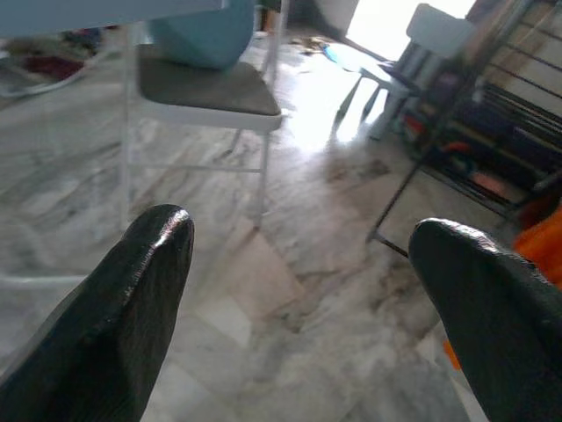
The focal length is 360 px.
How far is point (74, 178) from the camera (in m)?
1.036
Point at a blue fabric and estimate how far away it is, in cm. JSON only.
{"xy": [212, 40], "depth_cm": 89.8}
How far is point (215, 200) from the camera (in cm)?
115.5
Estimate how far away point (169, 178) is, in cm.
116.1
